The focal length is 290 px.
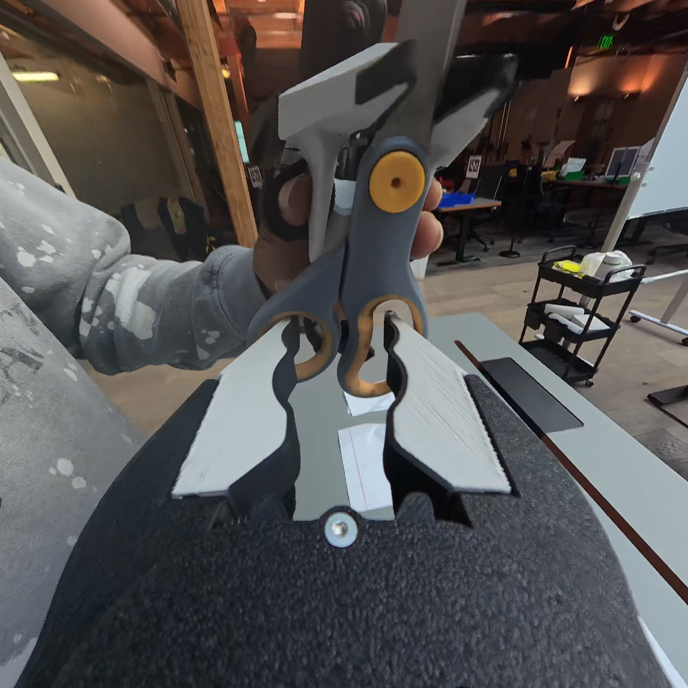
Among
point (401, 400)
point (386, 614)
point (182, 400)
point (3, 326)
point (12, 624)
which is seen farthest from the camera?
point (182, 400)

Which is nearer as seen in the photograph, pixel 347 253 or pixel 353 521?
pixel 353 521

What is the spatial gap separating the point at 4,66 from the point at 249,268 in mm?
3199

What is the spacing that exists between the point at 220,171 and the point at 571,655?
287.9 cm

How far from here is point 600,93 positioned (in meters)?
4.809

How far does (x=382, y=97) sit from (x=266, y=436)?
8.7 cm

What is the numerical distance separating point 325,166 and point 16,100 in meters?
3.219

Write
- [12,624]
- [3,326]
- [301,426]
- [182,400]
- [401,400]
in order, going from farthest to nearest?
[182,400]
[301,426]
[3,326]
[12,624]
[401,400]

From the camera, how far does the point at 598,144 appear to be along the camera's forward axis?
4857mm

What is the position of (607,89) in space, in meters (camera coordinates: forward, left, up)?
(4.775, -4.354, 4.206)

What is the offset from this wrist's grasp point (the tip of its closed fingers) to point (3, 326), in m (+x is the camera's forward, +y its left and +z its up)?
(0.022, 0.206, -0.004)

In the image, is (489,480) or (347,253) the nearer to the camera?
(489,480)

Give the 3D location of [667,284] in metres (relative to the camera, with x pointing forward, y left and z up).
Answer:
(2.788, -3.127, 0.573)

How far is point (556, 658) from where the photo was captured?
0.039 m

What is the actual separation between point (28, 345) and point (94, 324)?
0.282 feet

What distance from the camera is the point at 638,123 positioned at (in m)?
4.600

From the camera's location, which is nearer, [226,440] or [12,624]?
[226,440]

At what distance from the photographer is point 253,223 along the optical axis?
8.569 ft

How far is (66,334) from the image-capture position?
263mm

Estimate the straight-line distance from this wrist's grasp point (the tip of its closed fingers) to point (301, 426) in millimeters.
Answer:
563

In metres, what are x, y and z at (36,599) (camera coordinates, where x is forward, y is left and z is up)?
(0.141, 0.150, -0.125)

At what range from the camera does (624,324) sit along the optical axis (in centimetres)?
228.0

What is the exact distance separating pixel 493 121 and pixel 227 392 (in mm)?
6601

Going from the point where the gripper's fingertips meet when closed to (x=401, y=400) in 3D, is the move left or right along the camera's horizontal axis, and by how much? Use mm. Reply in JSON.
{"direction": "right", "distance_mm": 18}

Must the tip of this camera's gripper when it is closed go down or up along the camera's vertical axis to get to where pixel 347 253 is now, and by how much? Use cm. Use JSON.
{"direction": "up", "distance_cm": 1.9}

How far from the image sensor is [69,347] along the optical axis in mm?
274

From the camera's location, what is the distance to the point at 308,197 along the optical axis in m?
0.116
